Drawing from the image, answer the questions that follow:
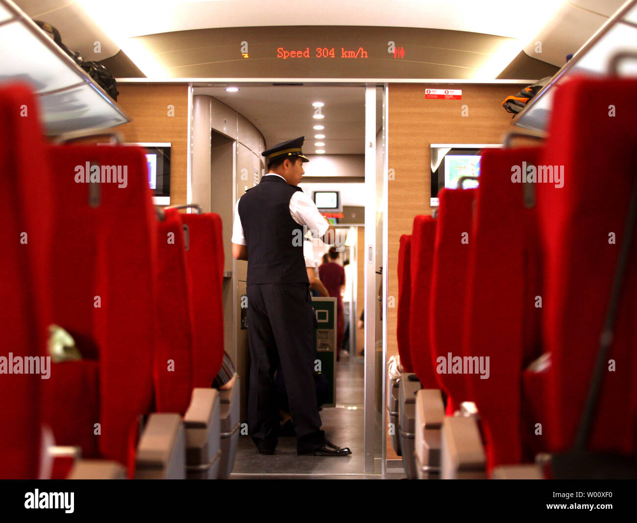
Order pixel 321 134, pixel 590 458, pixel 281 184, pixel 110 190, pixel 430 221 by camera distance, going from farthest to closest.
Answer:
pixel 321 134 > pixel 281 184 > pixel 430 221 > pixel 110 190 > pixel 590 458

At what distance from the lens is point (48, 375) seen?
0.90m

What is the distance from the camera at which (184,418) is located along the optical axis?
151cm

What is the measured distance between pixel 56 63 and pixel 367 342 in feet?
8.52

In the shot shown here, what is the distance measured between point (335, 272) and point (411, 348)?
6612mm

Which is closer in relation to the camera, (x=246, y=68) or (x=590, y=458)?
(x=590, y=458)

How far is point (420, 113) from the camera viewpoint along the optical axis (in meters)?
3.90

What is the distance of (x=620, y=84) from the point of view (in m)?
0.75

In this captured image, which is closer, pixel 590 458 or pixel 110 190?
pixel 590 458

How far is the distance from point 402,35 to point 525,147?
3394 mm

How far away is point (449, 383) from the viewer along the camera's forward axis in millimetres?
1499

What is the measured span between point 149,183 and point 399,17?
355 centimetres

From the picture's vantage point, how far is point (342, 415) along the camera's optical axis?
5.12 metres

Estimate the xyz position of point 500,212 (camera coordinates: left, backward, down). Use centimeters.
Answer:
(-39, -114, -10)

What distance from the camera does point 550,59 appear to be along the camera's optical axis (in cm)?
380

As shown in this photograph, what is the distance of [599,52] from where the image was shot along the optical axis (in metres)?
2.75

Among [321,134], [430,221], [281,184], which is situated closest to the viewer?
[430,221]

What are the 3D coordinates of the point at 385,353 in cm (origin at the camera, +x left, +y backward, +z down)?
(-47, -379, 65)

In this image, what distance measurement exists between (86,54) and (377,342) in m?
2.84

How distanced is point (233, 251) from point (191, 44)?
1.67 meters

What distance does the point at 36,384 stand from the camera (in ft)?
2.68

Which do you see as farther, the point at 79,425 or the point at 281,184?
the point at 281,184

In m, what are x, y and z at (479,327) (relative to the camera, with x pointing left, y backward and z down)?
(-0.36, -1.21, 0.15)
